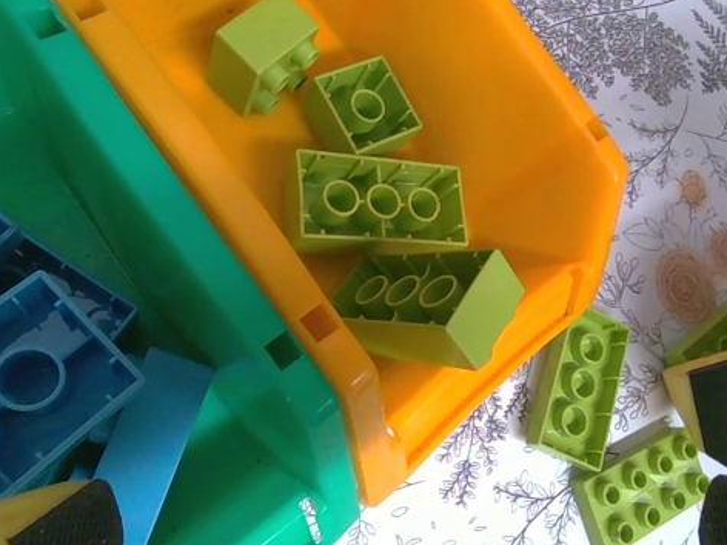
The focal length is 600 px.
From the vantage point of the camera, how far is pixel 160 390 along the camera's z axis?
0.167 m

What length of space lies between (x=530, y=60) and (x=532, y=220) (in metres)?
0.059

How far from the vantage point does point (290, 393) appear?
0.134 m

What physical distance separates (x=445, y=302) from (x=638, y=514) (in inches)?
5.63

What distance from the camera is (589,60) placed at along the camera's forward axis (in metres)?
0.302

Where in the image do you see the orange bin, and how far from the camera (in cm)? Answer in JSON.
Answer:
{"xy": [516, 117], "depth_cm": 20.0}

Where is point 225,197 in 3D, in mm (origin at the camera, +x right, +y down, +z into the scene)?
(-31, -17, 139)

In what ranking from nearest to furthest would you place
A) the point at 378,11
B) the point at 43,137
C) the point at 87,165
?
1. the point at 87,165
2. the point at 43,137
3. the point at 378,11

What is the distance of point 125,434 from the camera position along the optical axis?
0.529 feet

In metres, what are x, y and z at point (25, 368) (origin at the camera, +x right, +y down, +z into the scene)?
(-0.069, 0.020, 0.126)

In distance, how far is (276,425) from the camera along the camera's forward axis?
0.156 m

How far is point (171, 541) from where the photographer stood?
0.166 metres

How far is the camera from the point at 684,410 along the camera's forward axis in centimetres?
24.8

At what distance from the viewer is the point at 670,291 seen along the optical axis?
0.937 ft

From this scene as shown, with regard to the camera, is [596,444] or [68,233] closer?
[68,233]

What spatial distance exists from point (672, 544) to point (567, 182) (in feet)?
0.567

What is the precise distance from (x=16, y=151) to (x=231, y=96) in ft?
0.237

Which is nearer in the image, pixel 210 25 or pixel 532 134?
pixel 532 134
